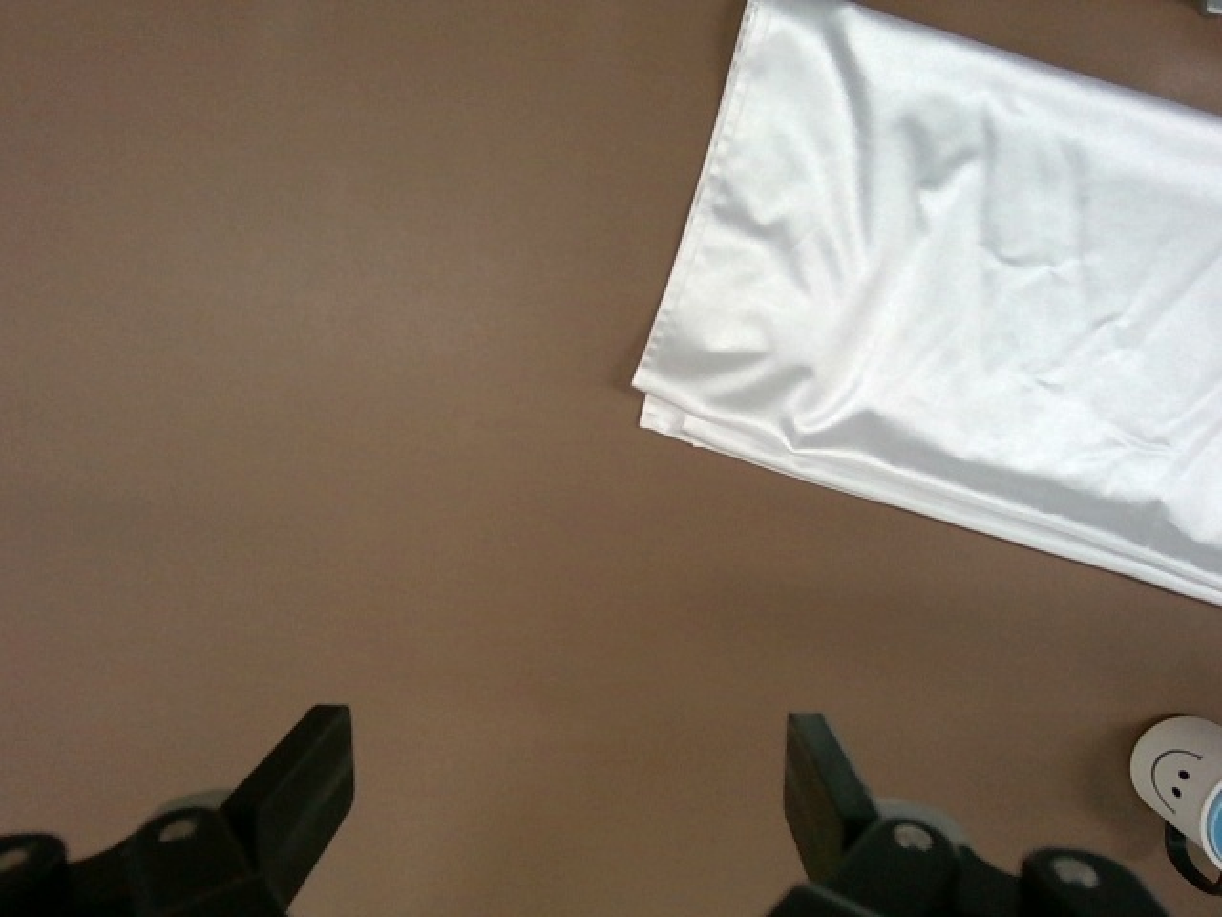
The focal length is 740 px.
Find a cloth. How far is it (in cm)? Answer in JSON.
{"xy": [944, 297], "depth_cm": 57.8}
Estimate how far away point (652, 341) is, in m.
0.576
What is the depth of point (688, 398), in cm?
57.7
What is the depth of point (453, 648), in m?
0.616
